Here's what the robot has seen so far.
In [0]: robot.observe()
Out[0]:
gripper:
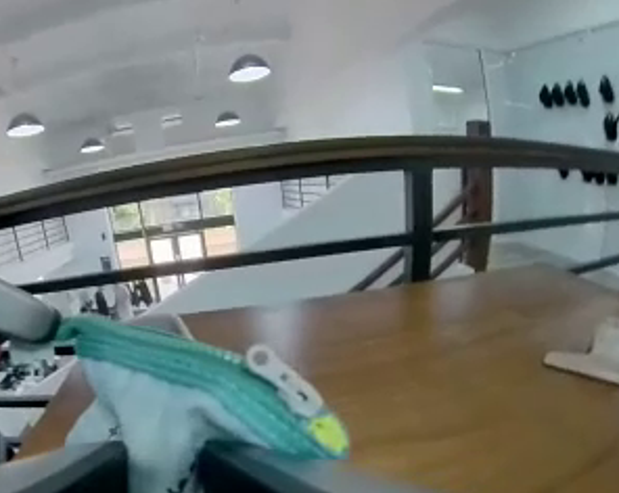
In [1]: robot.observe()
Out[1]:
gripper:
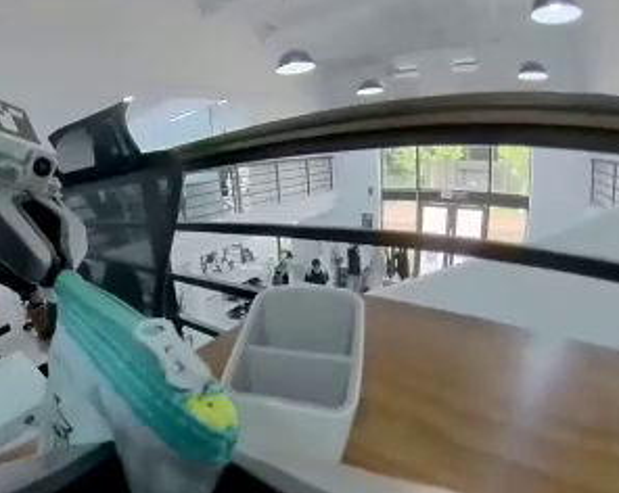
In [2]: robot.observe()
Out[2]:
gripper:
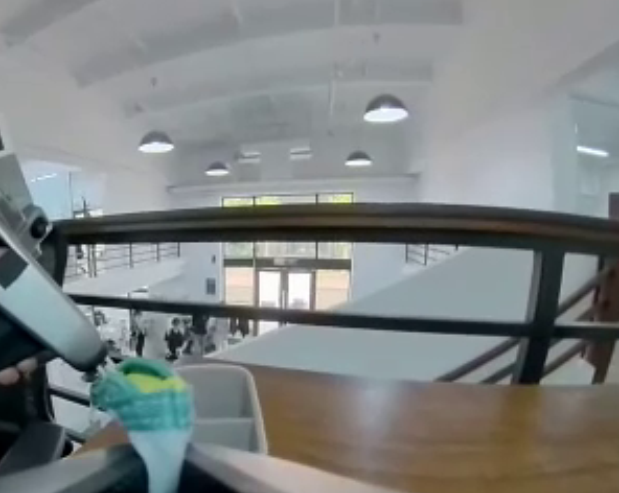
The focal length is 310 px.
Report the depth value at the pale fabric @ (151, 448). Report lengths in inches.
2.9
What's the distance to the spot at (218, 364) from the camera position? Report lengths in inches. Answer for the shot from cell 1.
12.9
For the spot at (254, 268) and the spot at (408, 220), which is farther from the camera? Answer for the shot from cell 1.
spot at (408, 220)
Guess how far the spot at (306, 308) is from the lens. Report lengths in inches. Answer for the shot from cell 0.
22.0
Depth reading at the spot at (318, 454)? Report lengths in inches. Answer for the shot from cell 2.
13.0
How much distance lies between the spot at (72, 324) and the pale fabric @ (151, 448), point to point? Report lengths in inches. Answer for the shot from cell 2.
3.5
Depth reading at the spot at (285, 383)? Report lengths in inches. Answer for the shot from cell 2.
19.5
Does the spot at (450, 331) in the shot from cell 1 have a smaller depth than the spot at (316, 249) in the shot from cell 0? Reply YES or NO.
YES
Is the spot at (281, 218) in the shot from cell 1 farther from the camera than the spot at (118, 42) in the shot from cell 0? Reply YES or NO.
YES
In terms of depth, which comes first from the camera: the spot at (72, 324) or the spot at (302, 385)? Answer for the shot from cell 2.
spot at (72, 324)
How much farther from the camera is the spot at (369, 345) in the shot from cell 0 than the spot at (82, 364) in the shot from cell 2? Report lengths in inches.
12.3
